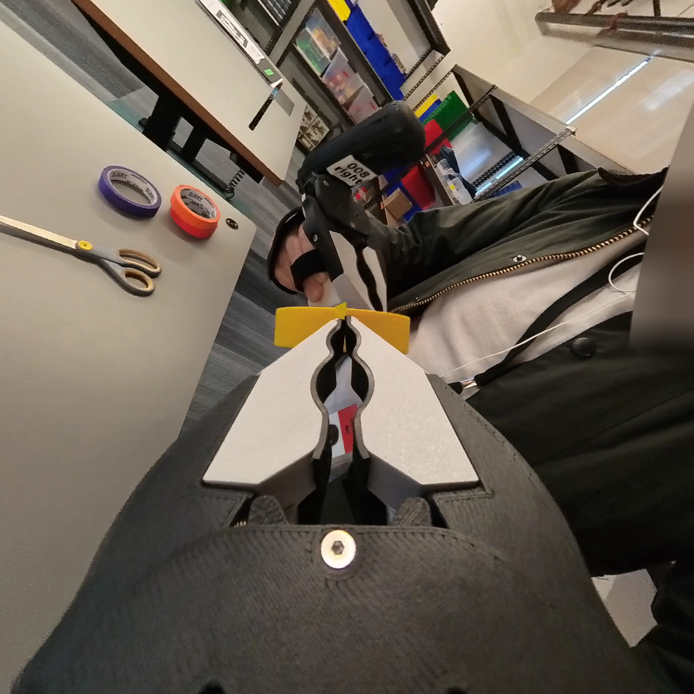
### farther from camera: the surface at (186,376) or the surface at (630,118)?
surface at (630,118)

### Say how far the surface at (630,118) is from the surface at (527,164). Use centimeters. Roughly is fine.
127

### How far does the surface at (406,499) lie from the point of view of this shot? Use centimeters. Roughly is fine.
6

### Taking 25 cm as the threshold, is the surface at (398,363) beyond it from the camera?
no

### If you measured from the camera, would the surface at (502,155) or the surface at (405,341) be closer?
surface at (405,341)

